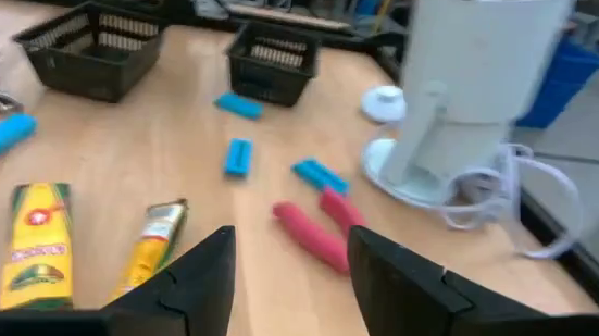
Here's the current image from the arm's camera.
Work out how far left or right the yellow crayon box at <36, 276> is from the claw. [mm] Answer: left: 140mm
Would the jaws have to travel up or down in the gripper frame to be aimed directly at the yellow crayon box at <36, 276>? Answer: down
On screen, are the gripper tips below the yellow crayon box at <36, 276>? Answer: no
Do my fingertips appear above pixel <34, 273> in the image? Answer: yes
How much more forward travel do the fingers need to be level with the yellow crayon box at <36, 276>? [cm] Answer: 7.3cm
